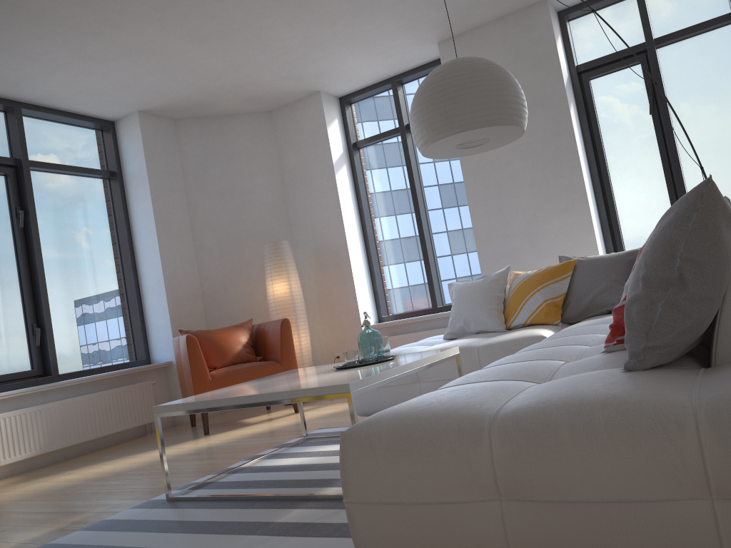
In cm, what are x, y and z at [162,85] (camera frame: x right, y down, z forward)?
(-179, -166, 558)

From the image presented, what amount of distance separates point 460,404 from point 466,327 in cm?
285

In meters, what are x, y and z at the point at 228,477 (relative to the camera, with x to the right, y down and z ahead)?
(-0.68, 1.02, 3.17)

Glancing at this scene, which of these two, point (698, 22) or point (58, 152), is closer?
point (698, 22)

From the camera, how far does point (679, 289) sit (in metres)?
1.49

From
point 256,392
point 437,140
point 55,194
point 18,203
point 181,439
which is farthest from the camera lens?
point 55,194

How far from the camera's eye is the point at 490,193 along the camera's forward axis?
18.0 ft

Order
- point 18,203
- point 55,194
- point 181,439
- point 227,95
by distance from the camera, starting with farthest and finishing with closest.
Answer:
1. point 227,95
2. point 55,194
3. point 18,203
4. point 181,439

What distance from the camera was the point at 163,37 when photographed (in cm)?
473

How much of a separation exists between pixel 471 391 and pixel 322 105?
5.15m

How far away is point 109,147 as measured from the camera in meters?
6.17

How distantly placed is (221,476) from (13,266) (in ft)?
10.3

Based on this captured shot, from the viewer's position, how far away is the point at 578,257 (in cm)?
417

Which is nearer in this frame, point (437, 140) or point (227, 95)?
point (437, 140)

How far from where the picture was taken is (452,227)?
20.3ft

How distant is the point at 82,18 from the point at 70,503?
311 centimetres

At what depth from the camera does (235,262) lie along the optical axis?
6.42 m

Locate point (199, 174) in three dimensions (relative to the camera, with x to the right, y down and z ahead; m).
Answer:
(-1.68, -1.01, 6.43)

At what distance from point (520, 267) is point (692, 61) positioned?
2135 mm

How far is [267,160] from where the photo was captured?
6613 mm

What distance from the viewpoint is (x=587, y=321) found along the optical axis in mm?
3555

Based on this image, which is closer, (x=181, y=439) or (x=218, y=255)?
(x=181, y=439)

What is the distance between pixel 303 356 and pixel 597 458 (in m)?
4.83
